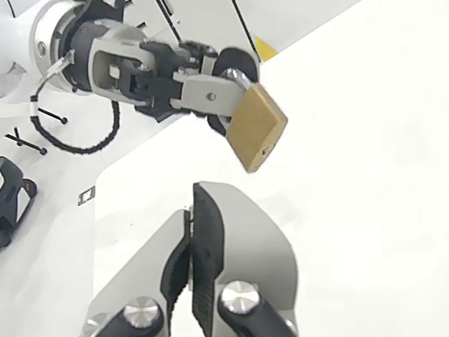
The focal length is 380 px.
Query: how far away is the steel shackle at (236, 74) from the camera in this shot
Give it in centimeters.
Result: About 23.9 cm from the camera.
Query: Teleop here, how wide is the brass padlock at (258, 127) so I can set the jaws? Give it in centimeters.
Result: That'd be about 3.2 cm.
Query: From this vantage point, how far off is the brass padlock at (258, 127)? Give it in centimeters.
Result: The brass padlock at (258, 127) sits about 22.4 cm away.
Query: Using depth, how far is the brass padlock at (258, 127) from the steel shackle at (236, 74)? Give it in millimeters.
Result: Close to 41 mm.
